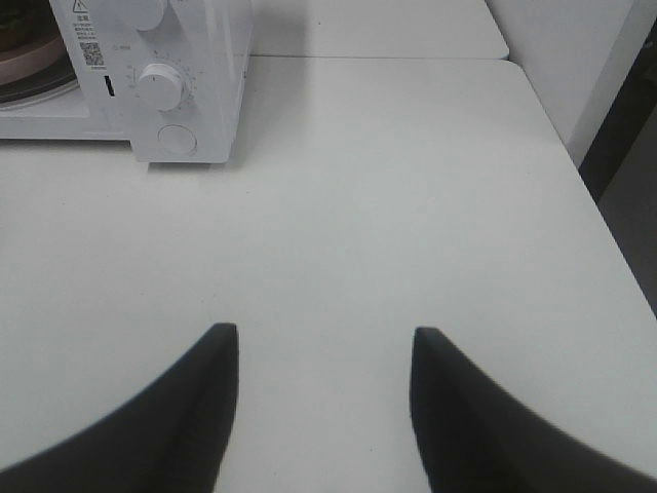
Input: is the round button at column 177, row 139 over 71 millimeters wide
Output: No.
